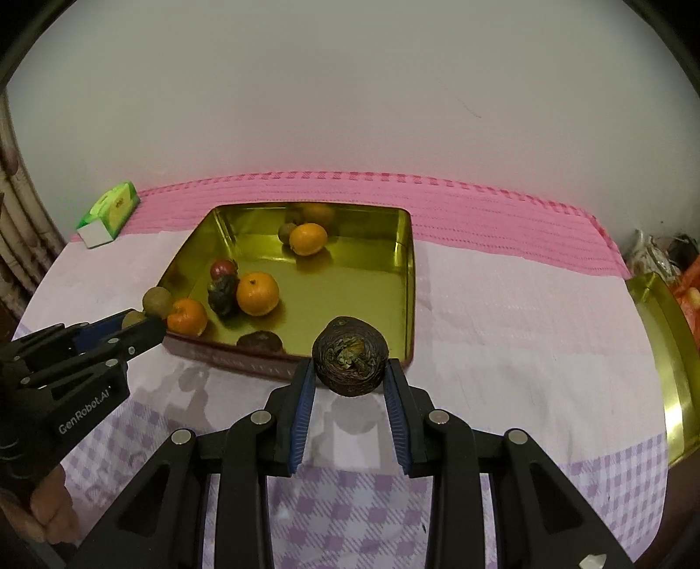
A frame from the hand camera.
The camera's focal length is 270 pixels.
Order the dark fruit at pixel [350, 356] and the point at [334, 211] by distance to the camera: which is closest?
dark fruit at pixel [350, 356]

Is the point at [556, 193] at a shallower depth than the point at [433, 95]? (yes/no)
no

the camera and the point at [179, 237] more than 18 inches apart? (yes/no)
no

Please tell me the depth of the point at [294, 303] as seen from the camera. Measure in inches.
10.1

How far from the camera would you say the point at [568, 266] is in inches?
11.0

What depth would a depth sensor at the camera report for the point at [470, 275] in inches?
10.7

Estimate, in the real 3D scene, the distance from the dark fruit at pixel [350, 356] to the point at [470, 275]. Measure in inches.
8.4

